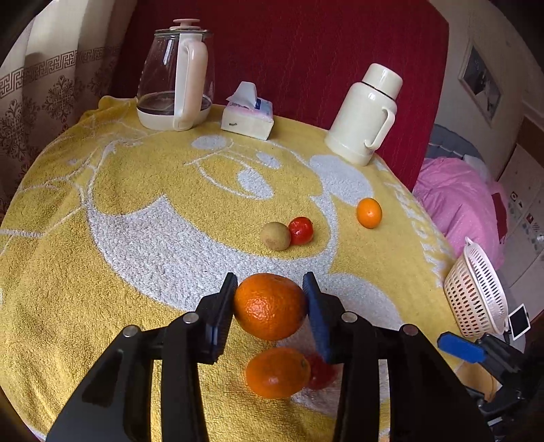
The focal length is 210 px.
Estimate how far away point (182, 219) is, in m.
0.197
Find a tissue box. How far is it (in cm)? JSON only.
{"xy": [255, 121], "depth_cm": 34.8}
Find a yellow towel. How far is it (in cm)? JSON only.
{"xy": [127, 221], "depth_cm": 17.2}
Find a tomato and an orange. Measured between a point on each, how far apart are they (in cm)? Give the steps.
Tomato: pixel (301, 227), depth ≈ 20.8 cm
Orange: pixel (269, 303), depth ≈ 9.6 cm
Offset across the image ≈ 4.7 cm
Depth offset = 20.8 − 9.6 = 11.2 cm
Straight-line distance = √(offset across the image² + depth offset²) = √(4.7² + 11.2²) = 12.1 cm
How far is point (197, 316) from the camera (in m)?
0.078
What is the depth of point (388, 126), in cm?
34.7
